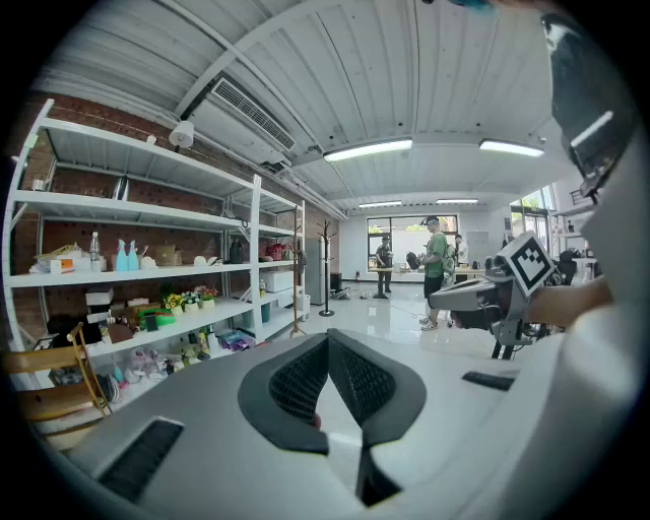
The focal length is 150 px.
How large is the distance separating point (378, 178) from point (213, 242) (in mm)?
3478

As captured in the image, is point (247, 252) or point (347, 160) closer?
point (247, 252)

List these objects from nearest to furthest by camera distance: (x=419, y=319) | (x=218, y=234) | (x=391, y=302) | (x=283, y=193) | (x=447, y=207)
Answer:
(x=218, y=234)
(x=419, y=319)
(x=283, y=193)
(x=391, y=302)
(x=447, y=207)

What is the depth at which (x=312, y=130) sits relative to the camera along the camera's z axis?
176.8 cm

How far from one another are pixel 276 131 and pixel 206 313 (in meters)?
2.119

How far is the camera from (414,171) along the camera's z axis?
2.768 metres

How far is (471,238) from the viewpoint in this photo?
13.430ft

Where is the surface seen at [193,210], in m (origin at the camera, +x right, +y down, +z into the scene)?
(-1.525, -0.546, 1.338)

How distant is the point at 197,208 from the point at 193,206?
0.178 ft

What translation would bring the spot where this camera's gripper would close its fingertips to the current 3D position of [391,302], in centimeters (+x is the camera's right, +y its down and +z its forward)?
(144.4, 95.4, 326.7)

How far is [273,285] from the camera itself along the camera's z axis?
189.1cm

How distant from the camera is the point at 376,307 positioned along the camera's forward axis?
10.160 feet

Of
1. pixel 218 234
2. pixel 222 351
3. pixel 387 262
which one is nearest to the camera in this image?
pixel 222 351

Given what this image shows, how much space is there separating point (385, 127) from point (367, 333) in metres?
2.942

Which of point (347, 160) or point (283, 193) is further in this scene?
point (283, 193)

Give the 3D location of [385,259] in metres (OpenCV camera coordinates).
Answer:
(1.531, 0.003, 4.051)

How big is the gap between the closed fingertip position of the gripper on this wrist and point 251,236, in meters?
1.590

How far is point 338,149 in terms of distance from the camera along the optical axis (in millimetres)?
1773

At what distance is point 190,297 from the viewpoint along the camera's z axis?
41.19 inches

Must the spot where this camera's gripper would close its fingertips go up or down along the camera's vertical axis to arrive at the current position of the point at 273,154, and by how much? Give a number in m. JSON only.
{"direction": "up", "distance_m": 1.527}

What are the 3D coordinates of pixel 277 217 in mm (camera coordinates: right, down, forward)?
(-940, -755, 2641)

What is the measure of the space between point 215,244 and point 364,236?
4990 millimetres

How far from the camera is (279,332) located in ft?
6.673

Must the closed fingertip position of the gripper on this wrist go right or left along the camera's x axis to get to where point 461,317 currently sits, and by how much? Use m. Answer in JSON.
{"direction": "right", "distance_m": 0.210}

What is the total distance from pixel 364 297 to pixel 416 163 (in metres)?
3.238

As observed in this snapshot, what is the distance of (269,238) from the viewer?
2.508 m
